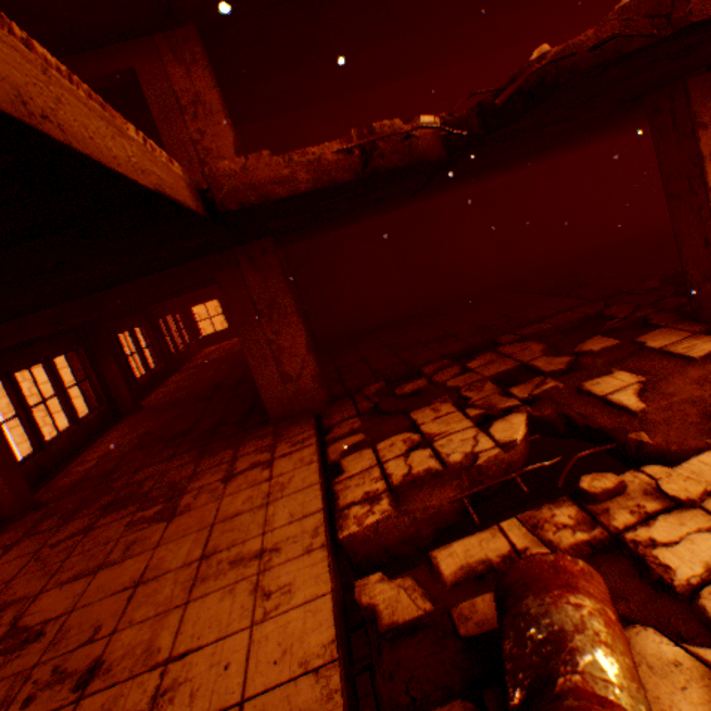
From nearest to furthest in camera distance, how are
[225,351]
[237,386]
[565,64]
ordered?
[565,64] → [237,386] → [225,351]

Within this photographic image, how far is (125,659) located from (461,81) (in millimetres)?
12850

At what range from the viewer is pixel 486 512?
8.59 m

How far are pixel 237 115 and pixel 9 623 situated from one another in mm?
9554

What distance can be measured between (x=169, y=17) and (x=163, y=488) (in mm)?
6268

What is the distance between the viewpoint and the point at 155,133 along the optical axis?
985 cm

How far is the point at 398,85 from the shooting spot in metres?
11.4

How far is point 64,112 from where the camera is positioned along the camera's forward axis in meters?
1.45

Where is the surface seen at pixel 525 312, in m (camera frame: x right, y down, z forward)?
(3.17, -0.83, 8.65)

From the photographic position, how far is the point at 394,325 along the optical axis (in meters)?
11.8

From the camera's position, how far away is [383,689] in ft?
8.93

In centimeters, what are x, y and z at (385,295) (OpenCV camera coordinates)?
(80, -160, 1234)

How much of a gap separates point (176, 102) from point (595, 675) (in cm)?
741

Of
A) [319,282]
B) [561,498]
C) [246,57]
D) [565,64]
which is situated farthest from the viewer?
[319,282]

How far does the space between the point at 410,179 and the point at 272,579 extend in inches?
178

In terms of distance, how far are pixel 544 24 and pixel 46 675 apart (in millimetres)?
13797

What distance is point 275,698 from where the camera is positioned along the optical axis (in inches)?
107

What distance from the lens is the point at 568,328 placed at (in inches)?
290

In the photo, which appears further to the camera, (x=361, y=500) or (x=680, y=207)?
(x=680, y=207)

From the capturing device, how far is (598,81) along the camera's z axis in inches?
130

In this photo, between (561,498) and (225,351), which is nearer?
(561,498)

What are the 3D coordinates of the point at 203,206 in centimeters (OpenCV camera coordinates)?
(-113, -112, 354)

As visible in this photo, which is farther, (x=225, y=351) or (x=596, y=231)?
(x=225, y=351)
